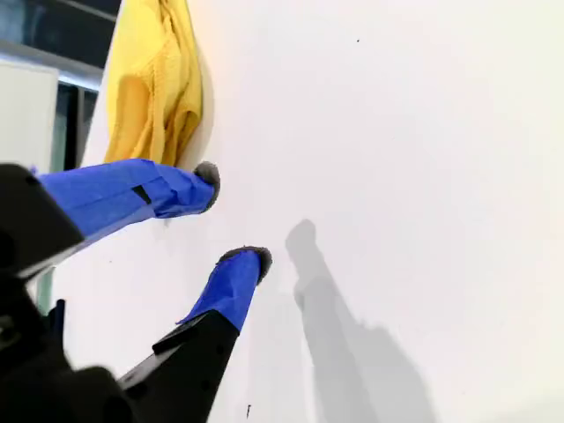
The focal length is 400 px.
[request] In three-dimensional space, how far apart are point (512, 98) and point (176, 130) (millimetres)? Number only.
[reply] 197
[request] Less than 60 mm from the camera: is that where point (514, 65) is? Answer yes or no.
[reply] No
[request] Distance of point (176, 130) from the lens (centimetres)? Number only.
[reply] 25.3
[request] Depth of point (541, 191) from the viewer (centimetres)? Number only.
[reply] 9.7
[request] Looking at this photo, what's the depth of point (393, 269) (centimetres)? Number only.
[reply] 12.7
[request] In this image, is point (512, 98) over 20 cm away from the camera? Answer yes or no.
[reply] No
